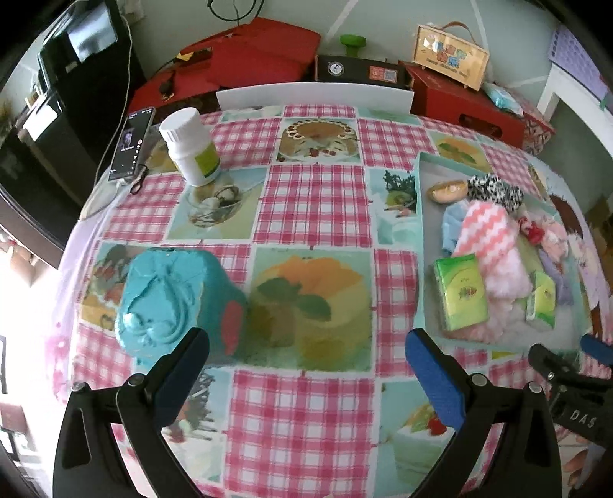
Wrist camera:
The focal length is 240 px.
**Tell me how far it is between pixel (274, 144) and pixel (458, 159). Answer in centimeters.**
28.8 centimeters

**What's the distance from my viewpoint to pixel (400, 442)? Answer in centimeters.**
14.4 centimeters

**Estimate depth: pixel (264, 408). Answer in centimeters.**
16.8 centimeters

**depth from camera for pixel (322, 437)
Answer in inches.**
6.0 inches

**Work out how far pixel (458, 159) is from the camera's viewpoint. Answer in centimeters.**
28.8 centimeters

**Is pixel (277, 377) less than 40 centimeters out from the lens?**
yes

